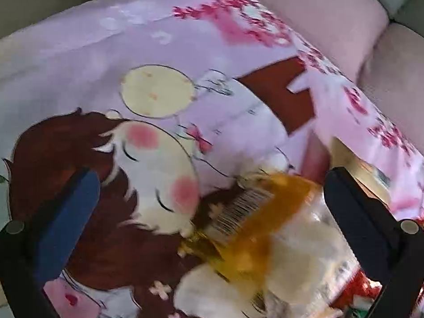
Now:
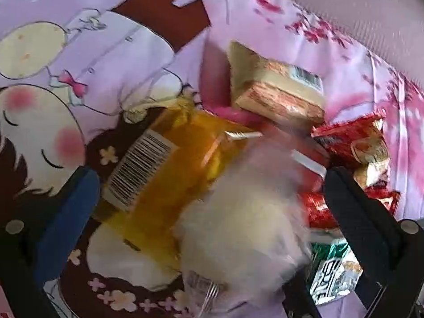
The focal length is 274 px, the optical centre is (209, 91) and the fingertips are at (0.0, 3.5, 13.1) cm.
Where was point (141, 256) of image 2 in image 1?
[226, 302]
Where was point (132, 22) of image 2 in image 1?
[254, 96]
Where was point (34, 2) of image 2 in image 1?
[162, 44]
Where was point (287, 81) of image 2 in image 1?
[371, 180]
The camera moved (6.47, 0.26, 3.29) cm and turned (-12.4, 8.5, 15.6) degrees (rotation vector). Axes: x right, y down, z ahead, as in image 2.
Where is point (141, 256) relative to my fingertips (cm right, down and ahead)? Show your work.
Match in image 1: (226, 302)
Lens distortion: too large to triangulate
Depth by eye ≈ 14.9 cm
Right of the camera ≈ -4.4 cm
Down from the camera ≈ 10.6 cm
From the fingertips = (right, down, depth) - fingertips = (-4.4, 10.6, 14.9) - (0.0, 3.5, 13.1) = (-4.4, 7.1, 1.8) cm
Is that point where the fingertips would close? no
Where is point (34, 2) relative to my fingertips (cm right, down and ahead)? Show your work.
Match in image 1: (162, 44)
Lens distortion: too large to triangulate
Depth by eye ≈ 21.4 cm
Right of the camera ≈ -16.9 cm
Down from the camera ≈ -8.7 cm
From the fingertips = (right, down, depth) - fingertips = (-16.9, -8.7, 21.4) - (0.0, 3.5, 13.1) = (-16.9, -12.2, 8.3) cm
Is that point where the fingertips would close? no
